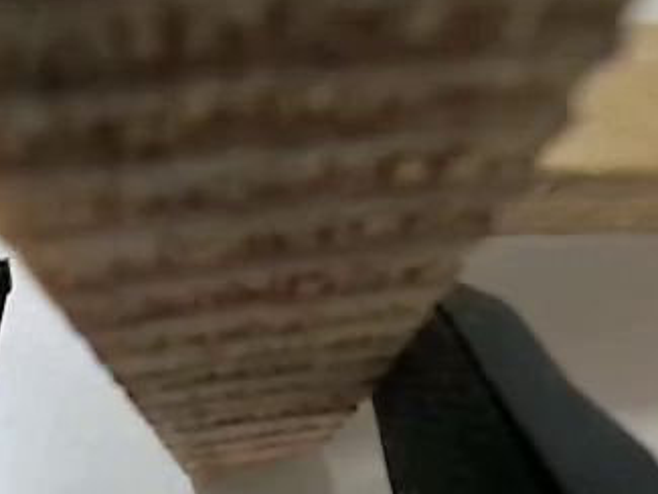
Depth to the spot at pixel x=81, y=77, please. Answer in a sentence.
The camera depth at the spot at pixel x=81, y=77 is 35 mm.
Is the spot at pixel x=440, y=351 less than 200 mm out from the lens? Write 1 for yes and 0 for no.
1
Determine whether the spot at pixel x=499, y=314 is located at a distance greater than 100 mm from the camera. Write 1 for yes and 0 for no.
0
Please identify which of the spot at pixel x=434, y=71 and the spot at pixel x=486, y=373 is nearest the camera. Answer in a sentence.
Between the spot at pixel x=434, y=71 and the spot at pixel x=486, y=373, the one more in the foreground is the spot at pixel x=434, y=71.
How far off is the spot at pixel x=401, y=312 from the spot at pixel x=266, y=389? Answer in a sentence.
Going straight from the spot at pixel x=266, y=389 to the spot at pixel x=401, y=312 covers 22 mm.
